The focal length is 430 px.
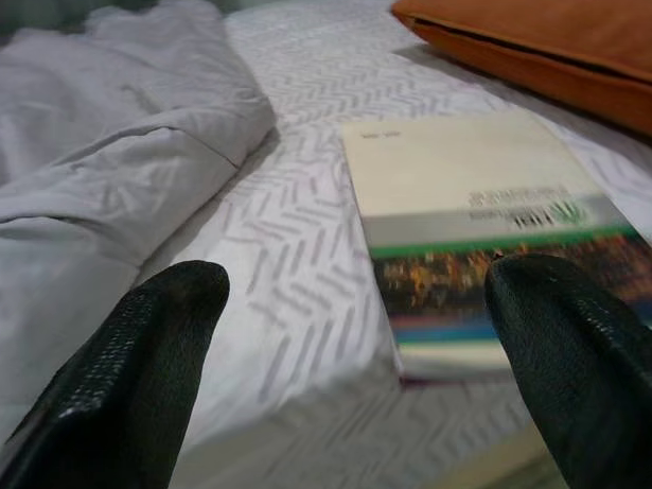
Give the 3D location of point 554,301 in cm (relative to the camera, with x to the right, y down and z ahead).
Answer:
(4.0, 1.0, 7.5)

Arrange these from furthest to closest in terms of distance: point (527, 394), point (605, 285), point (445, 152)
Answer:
point (445, 152) → point (605, 285) → point (527, 394)

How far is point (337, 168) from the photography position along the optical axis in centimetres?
39.6

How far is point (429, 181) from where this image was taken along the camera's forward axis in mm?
364

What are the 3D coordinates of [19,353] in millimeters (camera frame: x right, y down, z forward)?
(-147, 52, 202)

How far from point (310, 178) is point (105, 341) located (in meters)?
0.331

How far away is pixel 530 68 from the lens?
1.419 ft

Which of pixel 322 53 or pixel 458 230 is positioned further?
pixel 322 53

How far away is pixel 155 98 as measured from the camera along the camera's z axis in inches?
19.23

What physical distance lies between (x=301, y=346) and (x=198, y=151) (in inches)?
7.24

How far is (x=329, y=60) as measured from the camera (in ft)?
2.111

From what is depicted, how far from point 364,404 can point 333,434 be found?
0.091ft

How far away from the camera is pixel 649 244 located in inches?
11.90

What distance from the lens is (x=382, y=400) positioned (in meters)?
0.281

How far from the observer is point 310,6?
89.9 centimetres

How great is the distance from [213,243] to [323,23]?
2.078 ft

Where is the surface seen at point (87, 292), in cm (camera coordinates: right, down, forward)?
(-13.5, 2.7, 23.8)

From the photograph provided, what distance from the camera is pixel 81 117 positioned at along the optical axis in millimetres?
499

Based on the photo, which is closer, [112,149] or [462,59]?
[112,149]

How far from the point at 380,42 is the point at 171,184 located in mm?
503

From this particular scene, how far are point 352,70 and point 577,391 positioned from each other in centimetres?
59.8

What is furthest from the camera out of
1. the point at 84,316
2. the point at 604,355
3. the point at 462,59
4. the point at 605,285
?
the point at 462,59
